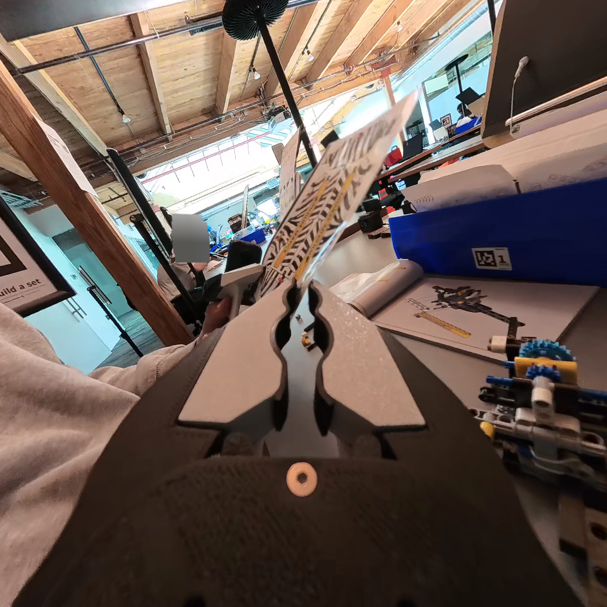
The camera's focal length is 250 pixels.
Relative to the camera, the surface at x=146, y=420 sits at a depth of 6 cm.
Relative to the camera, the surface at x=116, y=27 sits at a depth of 289 cm.
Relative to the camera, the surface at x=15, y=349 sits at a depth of 23 cm.
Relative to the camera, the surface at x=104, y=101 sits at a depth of 390 cm.
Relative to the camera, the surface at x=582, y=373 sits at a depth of 18 cm.
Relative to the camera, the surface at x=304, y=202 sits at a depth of 20 cm.
